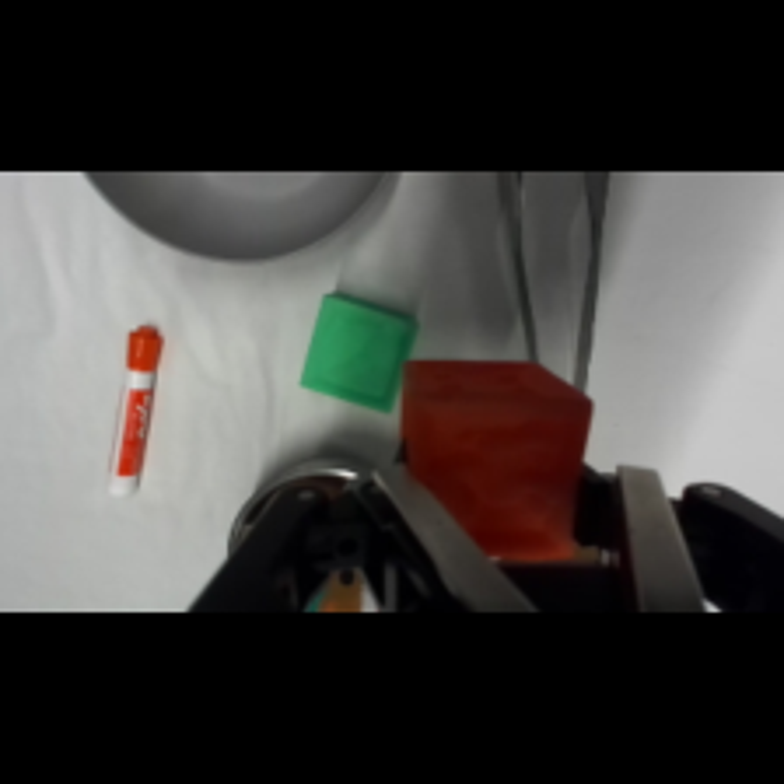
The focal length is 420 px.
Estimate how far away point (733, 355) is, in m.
0.289
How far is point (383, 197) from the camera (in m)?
0.269
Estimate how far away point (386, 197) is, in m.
0.269
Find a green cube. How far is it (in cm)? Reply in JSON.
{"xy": [358, 355], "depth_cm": 24.3}
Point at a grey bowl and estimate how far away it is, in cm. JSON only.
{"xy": [232, 215], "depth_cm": 26.2}
